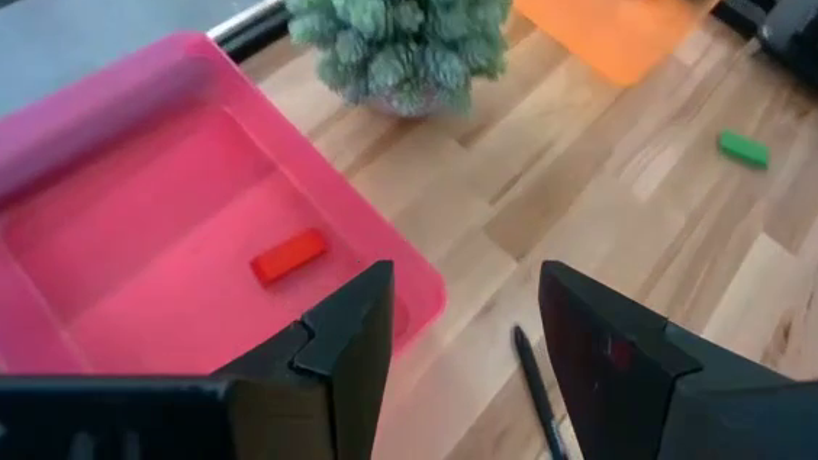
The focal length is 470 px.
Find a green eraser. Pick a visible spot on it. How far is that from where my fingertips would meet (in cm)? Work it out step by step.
Where the fingertips would meet: at (476, 285), depth ≈ 11.0 cm
Green eraser: at (737, 145), depth ≈ 42.7 cm
Forward = object depth − fingertip depth = 42.7 − 11.0 = 31.7 cm
Right of the fingertips ≈ 26.9 cm
Down from the fingertips ≈ -7.1 cm
Total distance = √(forward² + right² + down²) = √(31.7² + 26.9² + (-7.1)²) = 42.2 cm
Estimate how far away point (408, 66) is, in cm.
29.3
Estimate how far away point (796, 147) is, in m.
0.44
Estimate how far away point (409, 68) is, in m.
0.30
